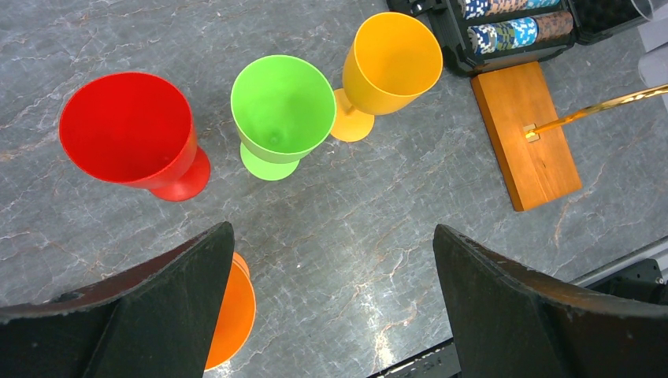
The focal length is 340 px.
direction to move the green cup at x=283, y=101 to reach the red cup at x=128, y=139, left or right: left
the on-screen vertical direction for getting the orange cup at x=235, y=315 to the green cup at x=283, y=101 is up
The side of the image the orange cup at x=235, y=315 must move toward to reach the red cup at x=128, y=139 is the left.
